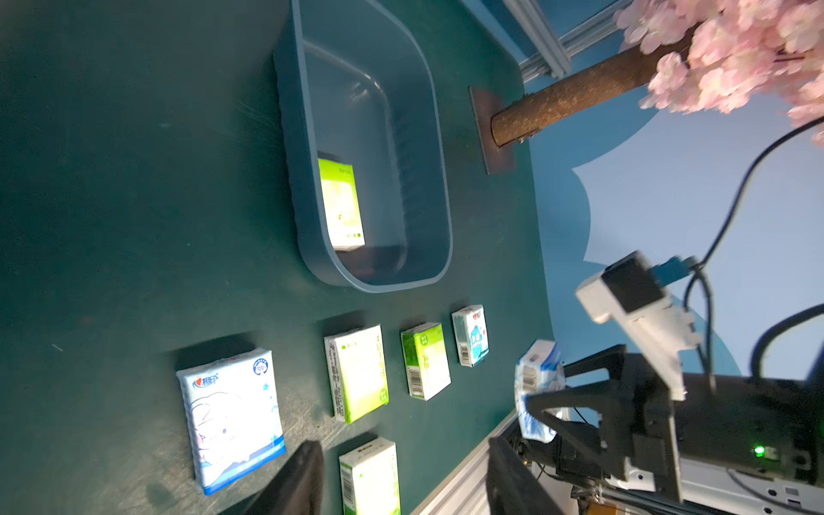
Input: Forward distance along the gripper's pointing direction, fingertips to the laid-out pocket tissues? No need to be exact.
Output: 7 centimetres.
Input: To grab the laid-out pocket tissues, do I steer left or right?
Output: Left.
